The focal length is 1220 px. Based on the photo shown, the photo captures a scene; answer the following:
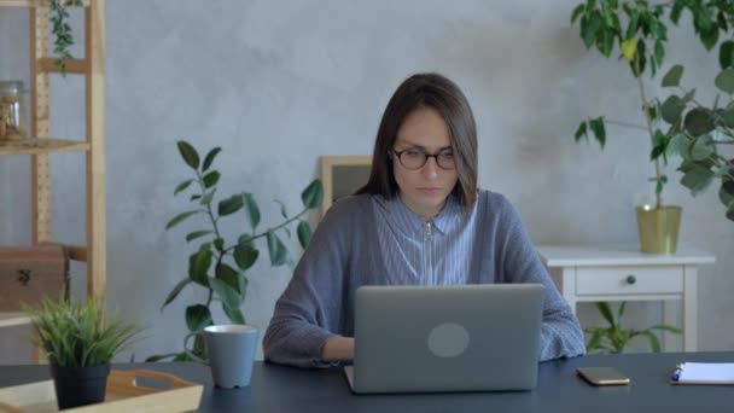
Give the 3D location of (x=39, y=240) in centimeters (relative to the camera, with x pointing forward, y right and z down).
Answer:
(414, -111, 12)

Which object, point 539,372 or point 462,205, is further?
point 462,205

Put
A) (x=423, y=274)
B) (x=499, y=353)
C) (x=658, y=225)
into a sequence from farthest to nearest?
1. (x=658, y=225)
2. (x=423, y=274)
3. (x=499, y=353)

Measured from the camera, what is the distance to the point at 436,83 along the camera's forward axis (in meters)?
2.79

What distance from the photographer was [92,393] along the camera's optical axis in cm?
197

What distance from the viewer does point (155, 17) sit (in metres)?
4.34

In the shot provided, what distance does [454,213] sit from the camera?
288 centimetres

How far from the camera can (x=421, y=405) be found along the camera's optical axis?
2119 millimetres

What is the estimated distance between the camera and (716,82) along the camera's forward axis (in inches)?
135

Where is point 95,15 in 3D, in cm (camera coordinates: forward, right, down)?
(374, -83, -59)

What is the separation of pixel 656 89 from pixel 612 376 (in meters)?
2.49

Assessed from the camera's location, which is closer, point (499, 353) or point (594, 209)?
point (499, 353)

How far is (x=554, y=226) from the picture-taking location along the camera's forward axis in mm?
4609

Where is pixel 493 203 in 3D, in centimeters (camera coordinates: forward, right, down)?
(289, 30, -1)

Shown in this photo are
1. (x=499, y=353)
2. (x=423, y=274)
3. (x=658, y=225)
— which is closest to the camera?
(x=499, y=353)

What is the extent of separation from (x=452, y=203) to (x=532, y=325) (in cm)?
75

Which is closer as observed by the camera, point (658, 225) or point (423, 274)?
point (423, 274)

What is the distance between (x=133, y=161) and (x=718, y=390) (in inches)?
105

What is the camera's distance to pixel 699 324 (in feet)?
15.5

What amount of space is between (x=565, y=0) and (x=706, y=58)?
23.0 inches

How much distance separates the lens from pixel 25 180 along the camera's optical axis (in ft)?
14.1

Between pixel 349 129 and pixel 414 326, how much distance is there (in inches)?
93.9

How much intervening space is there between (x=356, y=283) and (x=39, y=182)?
5.76 ft
